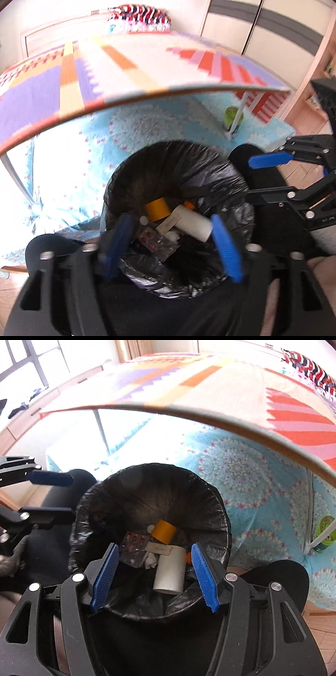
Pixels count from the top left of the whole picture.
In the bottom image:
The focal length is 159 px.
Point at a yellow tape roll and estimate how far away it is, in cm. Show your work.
Position in the image: (165, 532)
Edges: (154, 527), (173, 537)
Span in pixels = sqrt((173 - 154)^2 + (537 - 527)^2) = 21 px
Physical span ≈ 4.5 cm
Distance from the camera = focal length * physical span / span in pixels = 159 * 4.5 / 21 = 34.1 cm
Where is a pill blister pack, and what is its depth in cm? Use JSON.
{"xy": [132, 546], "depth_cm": 34.1}
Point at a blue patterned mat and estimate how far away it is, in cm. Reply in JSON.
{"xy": [261, 484], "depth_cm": 35.7}
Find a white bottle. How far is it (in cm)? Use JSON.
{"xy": [170, 569], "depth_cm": 28.7}
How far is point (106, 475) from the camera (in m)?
0.49
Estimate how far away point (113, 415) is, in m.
0.66
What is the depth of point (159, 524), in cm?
33.0
